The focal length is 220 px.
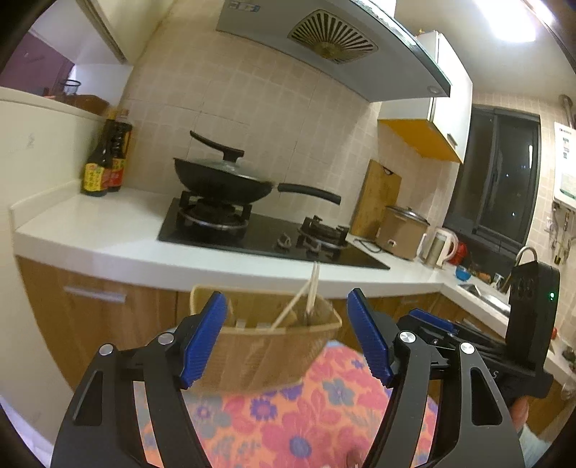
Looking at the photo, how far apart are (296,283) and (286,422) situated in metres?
0.277

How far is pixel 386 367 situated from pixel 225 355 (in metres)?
0.199

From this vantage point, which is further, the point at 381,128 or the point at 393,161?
the point at 393,161

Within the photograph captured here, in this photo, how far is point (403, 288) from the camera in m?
0.662

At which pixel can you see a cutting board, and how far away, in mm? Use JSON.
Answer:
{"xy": [376, 194], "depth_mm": 1222}

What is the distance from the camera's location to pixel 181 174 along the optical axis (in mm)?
517

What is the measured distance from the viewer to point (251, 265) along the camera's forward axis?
0.437 metres

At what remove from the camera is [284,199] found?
103.6cm

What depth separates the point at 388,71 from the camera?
65.3cm

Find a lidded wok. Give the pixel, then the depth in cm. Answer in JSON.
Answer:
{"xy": [223, 180], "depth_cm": 50.6}

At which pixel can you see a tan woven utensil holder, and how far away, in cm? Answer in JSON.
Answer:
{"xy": [266, 346], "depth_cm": 22.7}

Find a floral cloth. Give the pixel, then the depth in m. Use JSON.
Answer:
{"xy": [306, 414], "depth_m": 0.252}

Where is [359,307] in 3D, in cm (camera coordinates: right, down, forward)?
(3.6, 3.5, 10.3)

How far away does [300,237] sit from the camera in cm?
74.5

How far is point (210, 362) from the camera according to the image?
0.699 feet

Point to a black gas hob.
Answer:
(266,234)

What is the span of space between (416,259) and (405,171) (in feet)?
1.975

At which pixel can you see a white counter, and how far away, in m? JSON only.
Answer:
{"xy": [108, 230], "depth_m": 0.341}

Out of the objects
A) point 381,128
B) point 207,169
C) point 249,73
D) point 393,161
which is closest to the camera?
point 207,169

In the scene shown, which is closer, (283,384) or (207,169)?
(283,384)

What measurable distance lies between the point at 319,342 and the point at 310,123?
3.147 feet

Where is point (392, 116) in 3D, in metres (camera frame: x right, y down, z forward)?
(0.572, -0.670, 0.977)

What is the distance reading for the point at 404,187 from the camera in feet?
4.416
